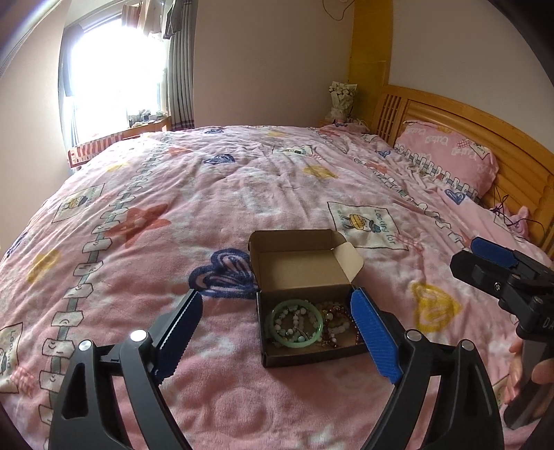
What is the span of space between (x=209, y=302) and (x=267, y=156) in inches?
26.20

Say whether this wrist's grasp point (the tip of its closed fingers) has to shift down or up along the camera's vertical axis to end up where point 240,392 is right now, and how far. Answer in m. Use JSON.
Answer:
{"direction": "down", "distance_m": 0.148}

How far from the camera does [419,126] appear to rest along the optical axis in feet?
3.097

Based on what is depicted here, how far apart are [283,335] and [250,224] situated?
0.245 m

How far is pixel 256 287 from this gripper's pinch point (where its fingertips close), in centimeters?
20.8

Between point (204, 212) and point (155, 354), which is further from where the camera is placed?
point (204, 212)

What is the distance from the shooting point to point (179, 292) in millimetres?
305

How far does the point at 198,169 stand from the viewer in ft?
2.204

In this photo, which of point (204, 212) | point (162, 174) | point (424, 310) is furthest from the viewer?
point (162, 174)

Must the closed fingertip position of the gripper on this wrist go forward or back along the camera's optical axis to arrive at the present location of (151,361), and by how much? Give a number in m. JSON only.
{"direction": "back", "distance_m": 0.070}

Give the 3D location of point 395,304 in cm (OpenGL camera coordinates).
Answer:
(20.3, -11.2, -30.8)

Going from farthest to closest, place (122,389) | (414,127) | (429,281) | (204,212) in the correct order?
(414,127), (204,212), (429,281), (122,389)

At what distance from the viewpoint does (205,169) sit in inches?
26.63

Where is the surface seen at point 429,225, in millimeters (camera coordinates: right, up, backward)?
(462, 39, -515)

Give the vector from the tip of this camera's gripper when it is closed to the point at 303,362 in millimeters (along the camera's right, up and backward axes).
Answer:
(35, -118, -98)

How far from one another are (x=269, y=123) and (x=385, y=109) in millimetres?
1043

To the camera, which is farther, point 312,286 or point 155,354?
point 312,286

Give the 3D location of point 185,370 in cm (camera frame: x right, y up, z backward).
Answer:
(-11.1, -16.4, -20.9)

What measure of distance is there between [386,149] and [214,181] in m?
1.032

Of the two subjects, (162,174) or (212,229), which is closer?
(212,229)

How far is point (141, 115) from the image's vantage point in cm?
164.4

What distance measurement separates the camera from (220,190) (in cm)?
56.2

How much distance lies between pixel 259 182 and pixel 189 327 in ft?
1.812

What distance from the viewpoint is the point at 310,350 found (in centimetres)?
25.0

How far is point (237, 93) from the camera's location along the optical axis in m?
1.565

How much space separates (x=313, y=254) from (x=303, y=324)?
0.135 meters

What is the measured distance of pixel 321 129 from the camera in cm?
131.8
